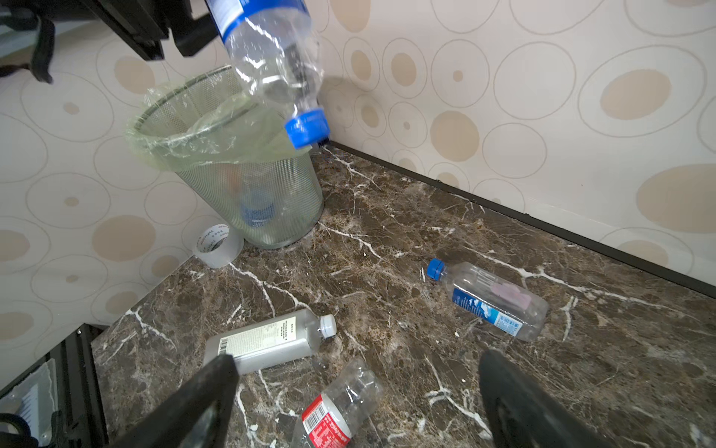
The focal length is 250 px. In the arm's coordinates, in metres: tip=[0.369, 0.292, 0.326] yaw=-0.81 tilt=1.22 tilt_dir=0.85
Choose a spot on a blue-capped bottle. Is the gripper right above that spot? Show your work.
Blue-capped bottle: at (515, 310)
Where the gripper would land: (408, 435)
Error right in the image ≈ 0.161 m
Error up in the image ≈ 0.114 m
Image right, in the arm's axes = (cos(yaw), sin(yaw)) = (cos(-0.81), sin(-0.81)) = (0.689, -0.724)
Image up, in the arm's axes = (-sin(yaw), cos(yaw)) = (0.724, 0.689)
Move = error right * image right + error up * image up = 0.161 * (0.689, -0.724) + 0.114 * (0.724, 0.689) = (0.193, -0.038) m
New position = tip + move = (0.369, 0.292) + (0.193, -0.038) = (0.562, 0.254) m
Length of the move = sqrt(0.193^2 + (-0.038)^2) = 0.197 m
Lined up (within 0.02 m)? 0.197 >= 0.02, so no
